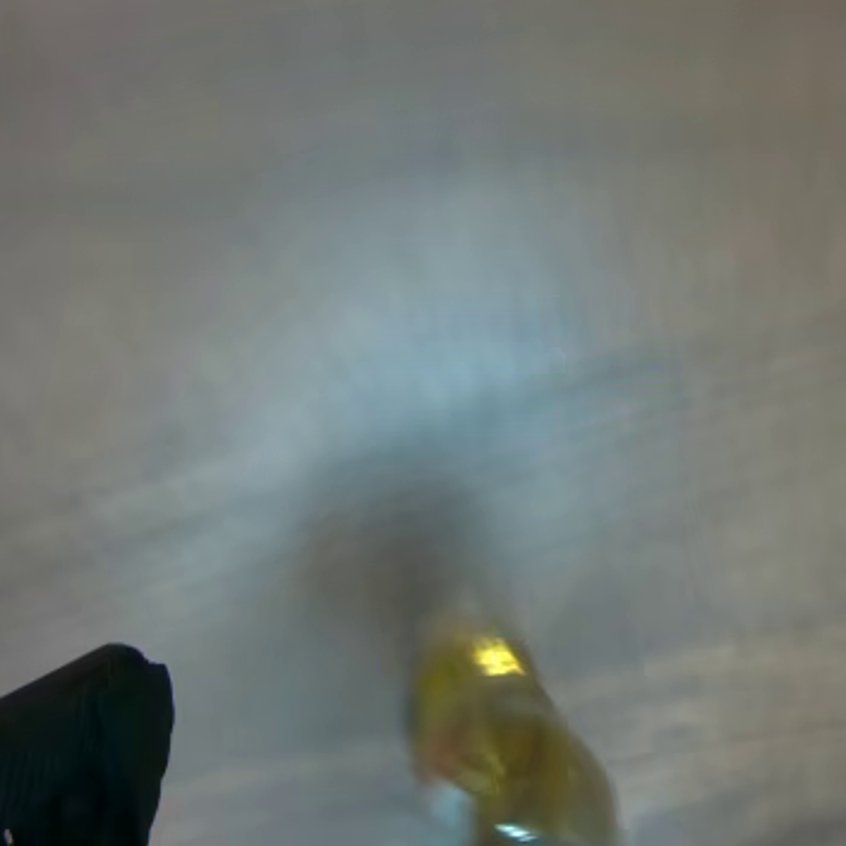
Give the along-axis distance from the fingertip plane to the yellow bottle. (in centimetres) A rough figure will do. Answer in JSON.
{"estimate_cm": 13}

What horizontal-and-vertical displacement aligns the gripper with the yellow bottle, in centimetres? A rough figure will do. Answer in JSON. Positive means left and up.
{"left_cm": 1, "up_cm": -18}

